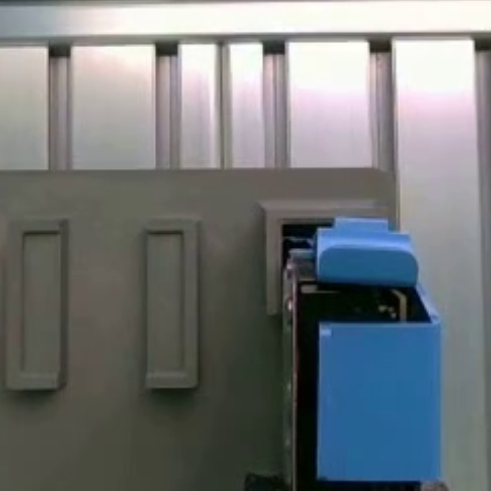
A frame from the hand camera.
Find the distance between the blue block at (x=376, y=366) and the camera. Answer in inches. approx. 4.8 inches
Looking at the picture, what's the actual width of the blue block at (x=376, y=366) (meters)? approx. 0.019 meters
